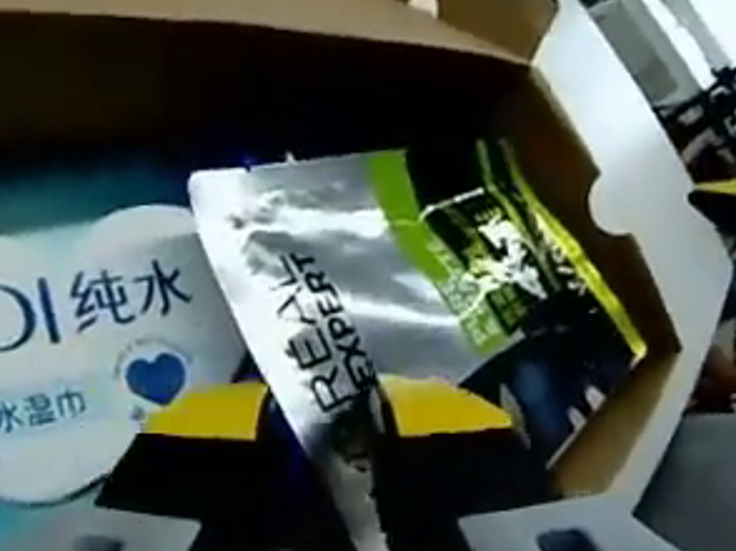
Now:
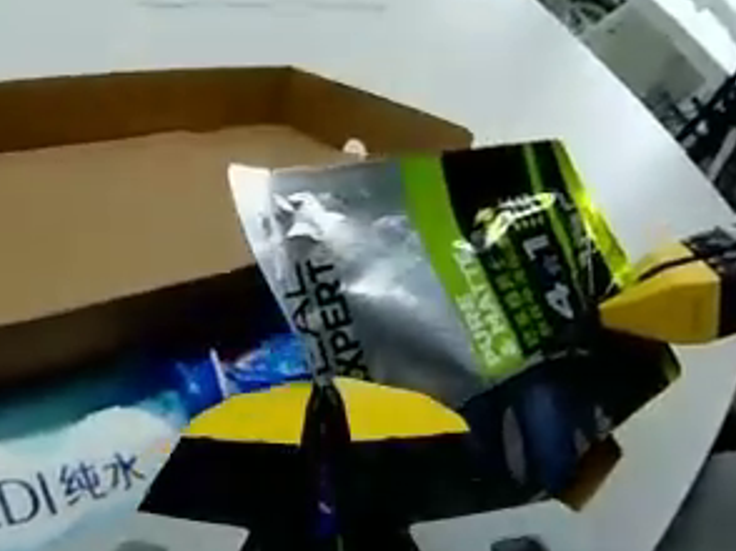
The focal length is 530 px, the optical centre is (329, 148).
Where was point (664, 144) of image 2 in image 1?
[650, 120]
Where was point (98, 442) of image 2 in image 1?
[128, 246]
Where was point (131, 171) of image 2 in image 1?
out of view
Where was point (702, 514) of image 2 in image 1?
[682, 470]
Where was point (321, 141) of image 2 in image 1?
out of view
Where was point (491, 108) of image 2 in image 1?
hidden
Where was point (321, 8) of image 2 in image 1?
out of view
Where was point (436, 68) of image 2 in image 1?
out of view
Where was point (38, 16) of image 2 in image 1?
out of view
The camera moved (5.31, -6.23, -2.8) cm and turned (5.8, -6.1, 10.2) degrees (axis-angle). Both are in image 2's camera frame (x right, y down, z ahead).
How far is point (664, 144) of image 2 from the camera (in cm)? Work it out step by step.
Same point in image 1: (650, 120)
Lens distortion: too large to triangulate
Depth by eye ≈ 69.5 cm
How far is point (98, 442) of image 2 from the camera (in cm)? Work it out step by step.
Same point in image 1: (128, 246)
Lens distortion: too large to triangulate
Depth by eye ≈ 16.6 cm
